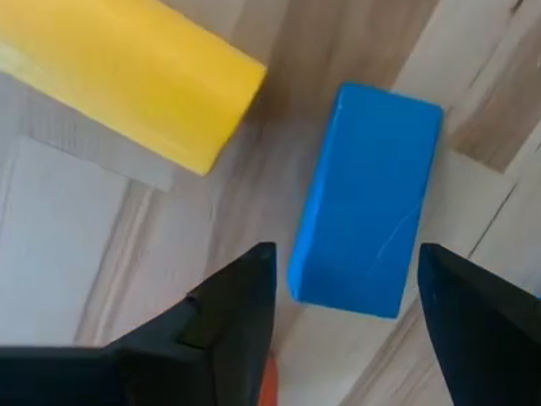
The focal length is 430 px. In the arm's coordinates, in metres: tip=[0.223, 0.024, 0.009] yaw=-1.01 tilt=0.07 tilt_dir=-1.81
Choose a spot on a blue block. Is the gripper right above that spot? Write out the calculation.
Blue block: pixel (349, 263)
Spot straight below the gripper: (354, 259)
Error right in the image ≈ -0.001 m
Error up in the image ≈ -0.002 m
Image right, in the arm's axes = (cos(yaw), sin(yaw)) = (cos(-1.01), sin(-1.01)) = (0.532, -0.847)
Image up, in the arm's axes = (-sin(yaw), cos(yaw)) = (0.847, 0.532)
Move = error right × image right + error up × image up = -0.001 × (0.532, -0.847) + (-0.002) × (0.847, 0.532) = (-0.002, 0.000) m
Target = tip + move = (0.223, 0.024) + (-0.002, 0.000) = (0.221, 0.024) m
Distance to move = √((-0.002)² + 0.000²) = 0.002 m
Lined up (within 0.02 m)? 0.002 < 0.02, so yes
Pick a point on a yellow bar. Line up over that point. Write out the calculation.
Yellow bar: pixel (28, 6)
Spot straight below the gripper: (354, 259)
Error right in the image ≈ -0.065 m
Error up in the image ≈ 0.061 m
Image right, in the arm's axes = (cos(yaw), sin(yaw)) = (cos(-1.01), sin(-1.01)) = (0.532, -0.847)
Image up, in the arm's axes = (-sin(yaw), cos(yaw)) = (0.847, 0.532)
Move = error right × image right + error up × image up = -0.065 × (0.532, -0.847) + 0.061 × (0.847, 0.532) = (0.017, 0.088) m
Target = tip + move = (0.223, 0.024) + (0.017, 0.088) = (0.240, 0.112) m
Distance to move = √(0.017² + 0.088²) = 0.090 m
Lined up before moving (within 0.02 m)? 0.090 ≥ 0.02, so no
